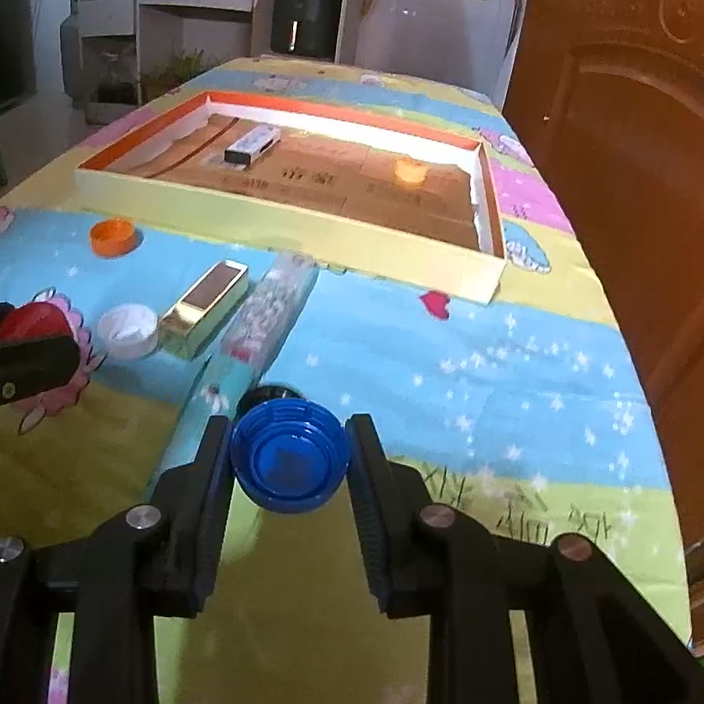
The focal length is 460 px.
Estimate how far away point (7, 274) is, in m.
0.255
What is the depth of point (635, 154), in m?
0.489
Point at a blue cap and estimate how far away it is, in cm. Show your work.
Location: (288, 456)
Edges: (283, 397), (297, 513)
Size in pixels = sqrt((297 - 283)**2 + (513 - 397)**2) = 117 px
Physical size ~ 2.9 cm
Depth = focal length * physical size / size in pixels = 460 * 2.9 / 117 = 11.4 cm
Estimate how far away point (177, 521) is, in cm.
7.4
